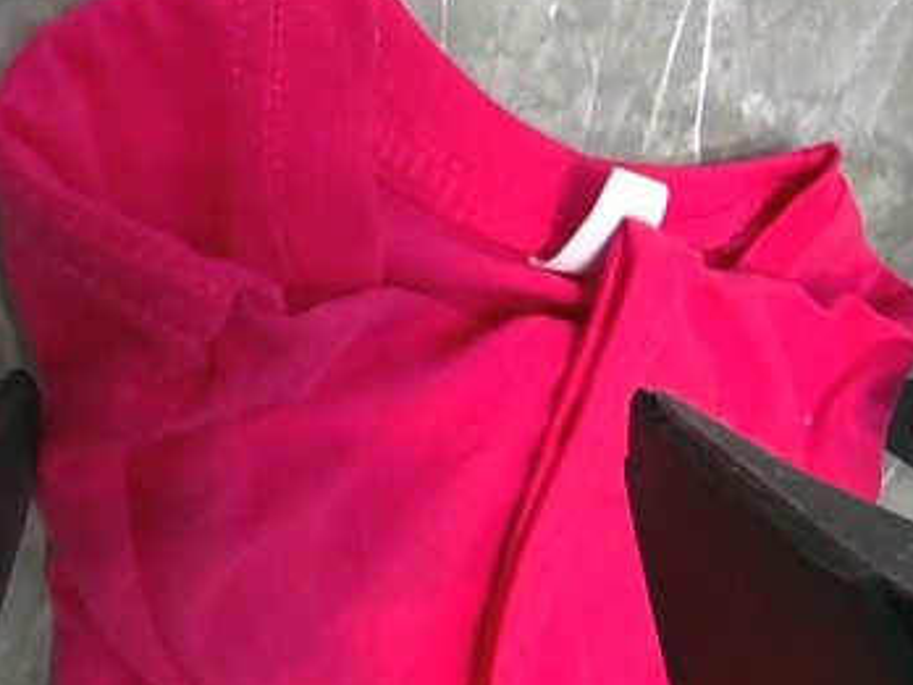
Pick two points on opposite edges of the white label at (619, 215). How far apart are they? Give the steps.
Physical size ≈ 2.9 cm
Edge pixels: (567, 273), (652, 180)
Size in the image = √((652 - 567)² + (273 - 180)²) = 126 px
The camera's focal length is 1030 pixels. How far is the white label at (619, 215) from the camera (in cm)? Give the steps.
Distance = focal length · physical size / size in the image = 1030 · 2.9 / 126 = 23.7 cm
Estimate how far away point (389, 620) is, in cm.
20.9
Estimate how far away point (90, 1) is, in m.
0.151
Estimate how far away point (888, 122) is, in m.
0.355
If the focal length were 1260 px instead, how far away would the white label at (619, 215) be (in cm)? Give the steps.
Distance = focal length · physical size / size in the image = 1260 · 2.9 / 126 = 29.0 cm
